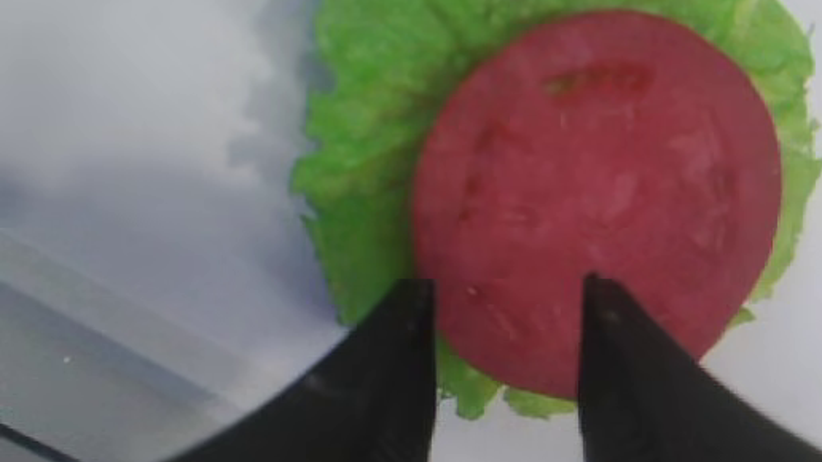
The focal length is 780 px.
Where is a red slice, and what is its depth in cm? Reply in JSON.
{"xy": [631, 150], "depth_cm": 14.1}
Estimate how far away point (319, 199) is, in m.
0.156
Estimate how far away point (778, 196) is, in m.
0.159
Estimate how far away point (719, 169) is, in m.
0.152
